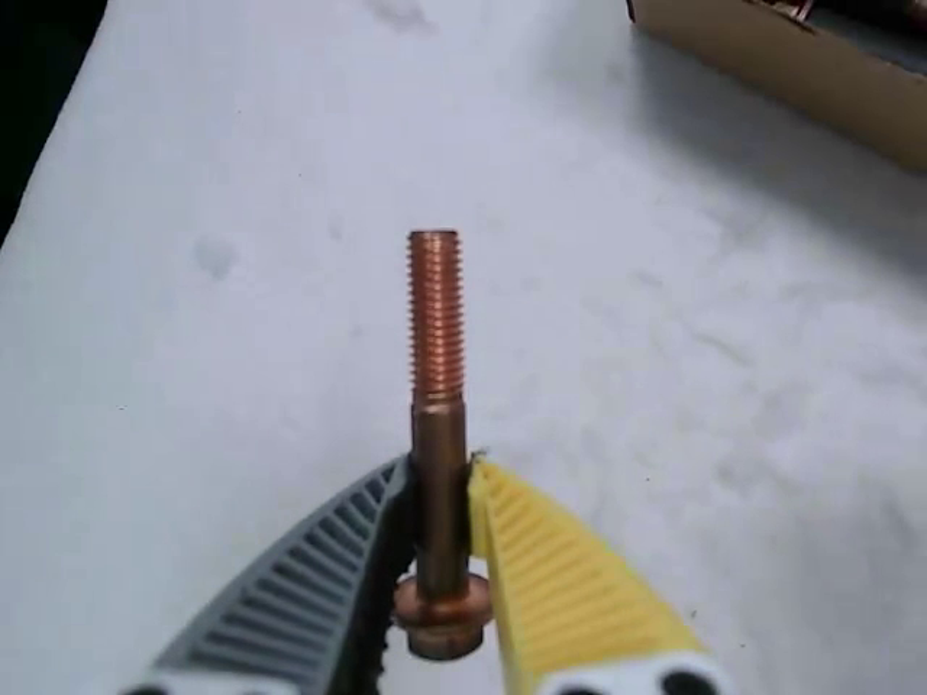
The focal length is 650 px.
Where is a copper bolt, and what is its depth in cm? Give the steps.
Pixel: (436, 393)
Edge pixels: (443, 230), (443, 659)
Apparent size = 659 - 230 = 429 px
Actual size ~ 7.5 cm
Distance = focal length * actual size / apparent size = 650 * 7.5 / 429 = 11.4 cm
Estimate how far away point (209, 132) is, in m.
0.253
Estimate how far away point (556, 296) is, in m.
0.213
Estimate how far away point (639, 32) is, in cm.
20.5
